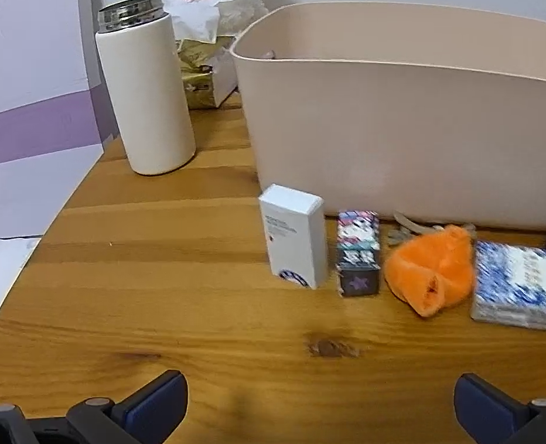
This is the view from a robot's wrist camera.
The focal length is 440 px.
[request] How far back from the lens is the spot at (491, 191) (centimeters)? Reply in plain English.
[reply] The distance between the camera and the spot at (491, 191) comes out to 25.3 centimeters.
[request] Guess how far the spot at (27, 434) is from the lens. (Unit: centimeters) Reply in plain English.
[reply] The distance from the camera to the spot at (27, 434) is 7.4 centimeters.
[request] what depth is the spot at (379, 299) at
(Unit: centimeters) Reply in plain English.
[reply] From the viewpoint of this photo, the spot at (379, 299) is 24.7 centimeters away.
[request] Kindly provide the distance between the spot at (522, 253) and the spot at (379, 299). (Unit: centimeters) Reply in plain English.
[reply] A string stretched from the spot at (522, 253) to the spot at (379, 299) would measure 9.2 centimeters.
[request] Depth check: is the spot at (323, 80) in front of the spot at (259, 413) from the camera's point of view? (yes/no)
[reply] No.
